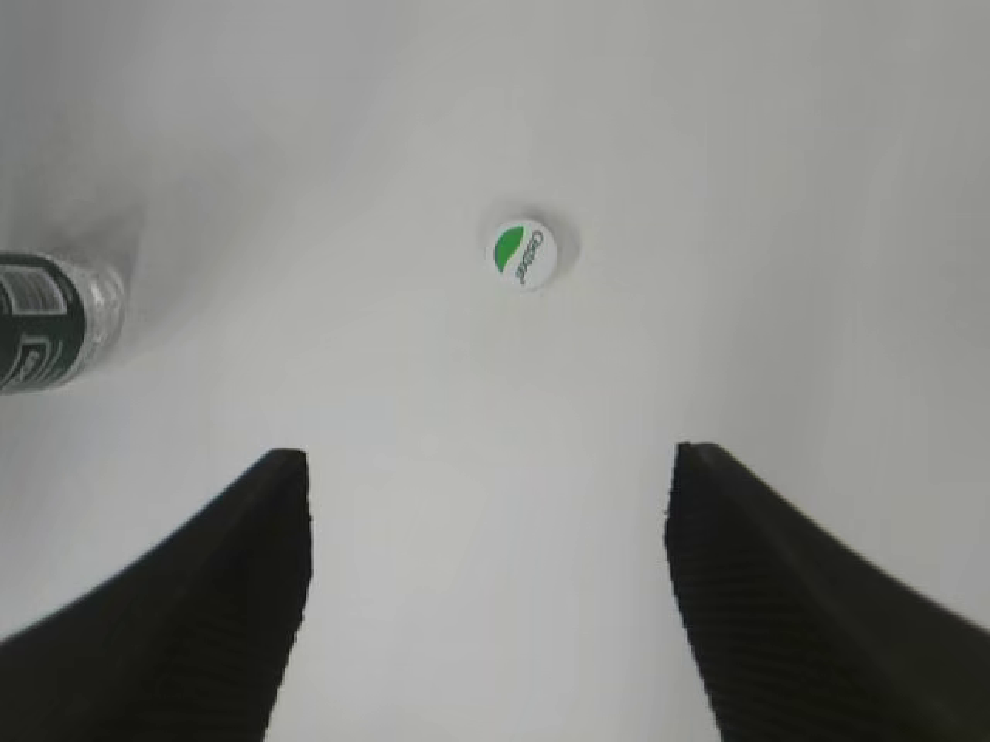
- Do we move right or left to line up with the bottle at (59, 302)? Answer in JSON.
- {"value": "left"}
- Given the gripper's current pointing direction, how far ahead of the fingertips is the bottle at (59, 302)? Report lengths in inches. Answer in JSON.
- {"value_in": 7.1}
